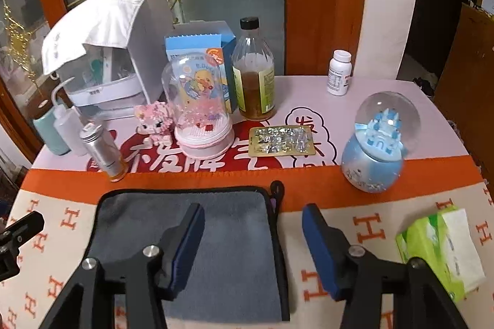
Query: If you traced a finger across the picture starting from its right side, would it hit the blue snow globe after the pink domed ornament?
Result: no
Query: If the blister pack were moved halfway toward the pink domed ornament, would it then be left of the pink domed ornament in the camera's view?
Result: no
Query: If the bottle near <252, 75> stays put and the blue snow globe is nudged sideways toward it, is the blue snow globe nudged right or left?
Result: left
